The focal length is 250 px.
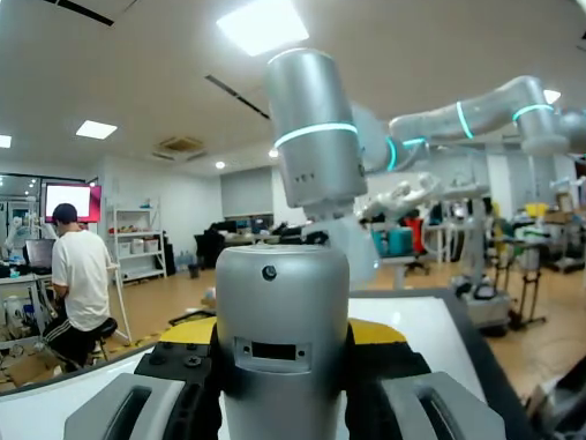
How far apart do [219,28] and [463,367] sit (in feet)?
7.787

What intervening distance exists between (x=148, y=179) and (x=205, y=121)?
7.644 feet

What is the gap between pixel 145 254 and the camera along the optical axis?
419.2 cm

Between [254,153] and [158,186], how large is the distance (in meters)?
2.286

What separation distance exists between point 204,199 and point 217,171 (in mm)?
778

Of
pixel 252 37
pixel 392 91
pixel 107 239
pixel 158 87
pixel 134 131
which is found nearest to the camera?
pixel 252 37

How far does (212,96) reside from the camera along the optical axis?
2.620m

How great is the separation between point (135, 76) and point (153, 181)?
3.267 metres

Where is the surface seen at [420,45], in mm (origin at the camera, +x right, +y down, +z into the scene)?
(1273, -1707, 1710)

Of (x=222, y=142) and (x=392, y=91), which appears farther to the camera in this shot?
(x=222, y=142)

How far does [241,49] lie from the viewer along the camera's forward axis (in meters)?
1.833

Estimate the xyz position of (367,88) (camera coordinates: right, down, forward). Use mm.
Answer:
(955, -1665, 2686)

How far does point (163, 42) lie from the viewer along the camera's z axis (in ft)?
4.894

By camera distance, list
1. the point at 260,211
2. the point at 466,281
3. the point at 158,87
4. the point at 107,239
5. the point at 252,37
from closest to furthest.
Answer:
the point at 252,37, the point at 466,281, the point at 158,87, the point at 107,239, the point at 260,211

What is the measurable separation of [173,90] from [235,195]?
12.494 feet

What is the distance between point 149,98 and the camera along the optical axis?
2351 millimetres

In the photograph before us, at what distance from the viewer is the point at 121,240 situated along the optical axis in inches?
154.00

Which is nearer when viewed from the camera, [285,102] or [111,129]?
[285,102]

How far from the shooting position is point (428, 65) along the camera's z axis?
79.59 inches

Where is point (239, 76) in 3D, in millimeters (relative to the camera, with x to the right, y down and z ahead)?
(-580, -1563, 2300)

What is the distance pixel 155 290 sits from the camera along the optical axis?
3.537 meters

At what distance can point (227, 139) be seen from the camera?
4.089 m

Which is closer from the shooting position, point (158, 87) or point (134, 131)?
point (158, 87)
